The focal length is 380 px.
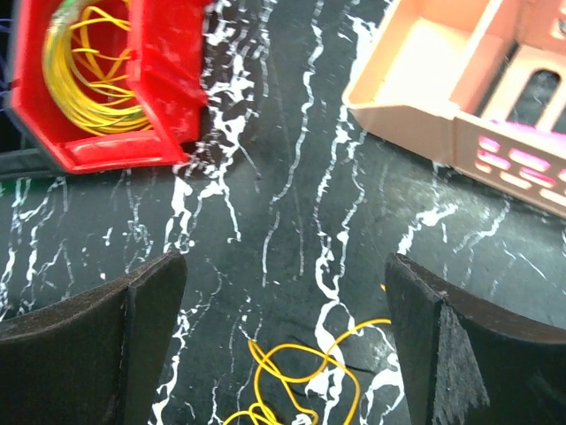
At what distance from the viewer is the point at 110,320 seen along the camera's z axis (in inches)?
3.61

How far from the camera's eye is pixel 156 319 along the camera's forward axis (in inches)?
4.76

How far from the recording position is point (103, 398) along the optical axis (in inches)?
3.51

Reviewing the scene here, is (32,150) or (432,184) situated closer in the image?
(432,184)

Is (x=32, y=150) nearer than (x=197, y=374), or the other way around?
(x=197, y=374)

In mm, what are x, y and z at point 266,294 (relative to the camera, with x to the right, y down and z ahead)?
(-11, 58, 272)

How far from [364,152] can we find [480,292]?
0.367 ft

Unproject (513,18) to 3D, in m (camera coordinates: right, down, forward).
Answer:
(0.115, -0.097, 0.185)

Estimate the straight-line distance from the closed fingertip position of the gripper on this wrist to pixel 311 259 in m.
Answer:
0.114

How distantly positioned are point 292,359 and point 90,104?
0.242m

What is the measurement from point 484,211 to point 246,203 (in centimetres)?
16.1

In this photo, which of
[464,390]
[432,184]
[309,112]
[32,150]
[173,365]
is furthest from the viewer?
[32,150]

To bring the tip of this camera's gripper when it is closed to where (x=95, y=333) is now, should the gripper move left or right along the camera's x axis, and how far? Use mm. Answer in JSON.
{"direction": "left", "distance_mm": 41}

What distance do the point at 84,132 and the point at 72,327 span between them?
0.940 feet

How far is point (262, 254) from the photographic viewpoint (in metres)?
0.278

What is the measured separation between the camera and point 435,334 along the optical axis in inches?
3.63

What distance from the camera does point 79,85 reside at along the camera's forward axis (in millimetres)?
308

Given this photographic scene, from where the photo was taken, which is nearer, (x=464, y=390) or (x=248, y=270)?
(x=464, y=390)

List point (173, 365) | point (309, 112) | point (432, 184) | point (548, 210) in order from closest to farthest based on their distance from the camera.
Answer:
point (548, 210), point (432, 184), point (309, 112), point (173, 365)

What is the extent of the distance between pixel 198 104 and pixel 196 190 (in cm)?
6.8

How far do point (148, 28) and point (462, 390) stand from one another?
0.264 m

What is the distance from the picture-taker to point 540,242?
0.670ft

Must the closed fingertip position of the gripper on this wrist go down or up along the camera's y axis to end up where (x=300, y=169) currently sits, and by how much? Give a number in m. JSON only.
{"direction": "up", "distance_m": 0.050}

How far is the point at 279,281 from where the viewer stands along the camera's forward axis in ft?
0.883

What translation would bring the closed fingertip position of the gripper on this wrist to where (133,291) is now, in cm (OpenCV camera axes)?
(-4.0, 0.2, -4.5)

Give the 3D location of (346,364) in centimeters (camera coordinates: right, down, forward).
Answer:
(4.1, 9.7, 24.2)

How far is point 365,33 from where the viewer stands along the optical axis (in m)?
0.265
